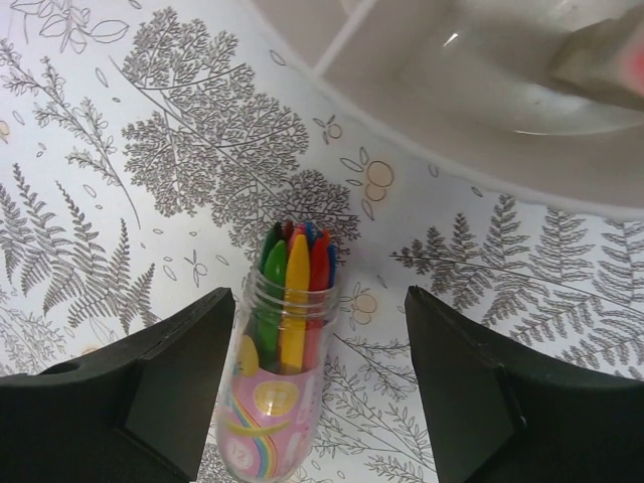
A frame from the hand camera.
- viewer distance to the surface at (502, 108): 0.135 metres
- depth to the surface at (124, 308): 0.233 metres
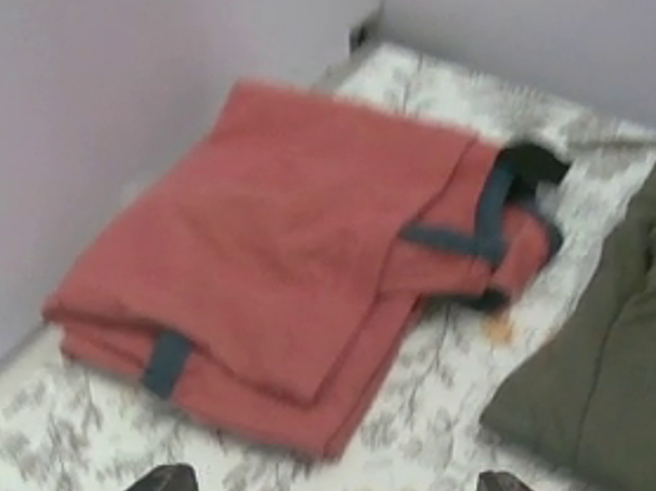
- viewer distance to the surface at (133, 3): 0.519 metres
- depth to the surface at (38, 369): 0.475 metres
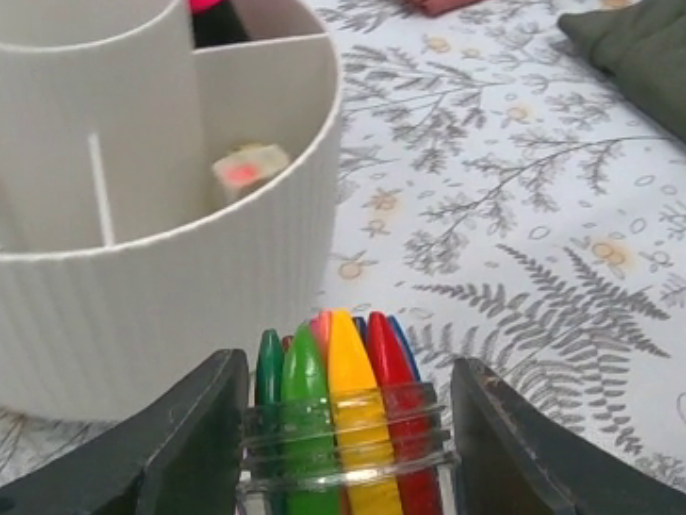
- viewer distance to the surface at (387, 461): 0.117 metres
- depth to the surface at (140, 89): 0.190 metres
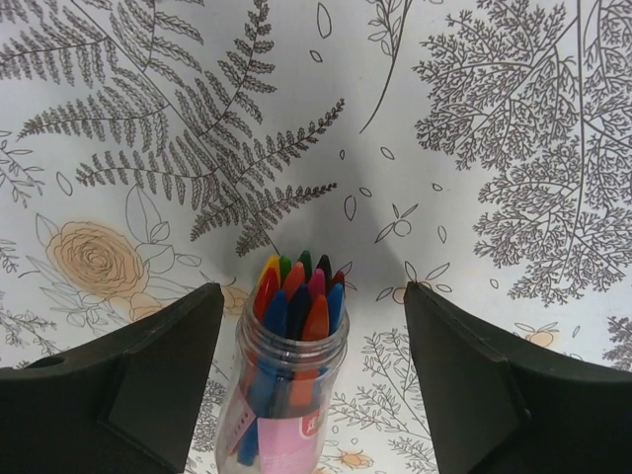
- viewer distance to the surface at (548, 190): 0.130 metres
- depth to the surface at (276, 287): 0.143 metres
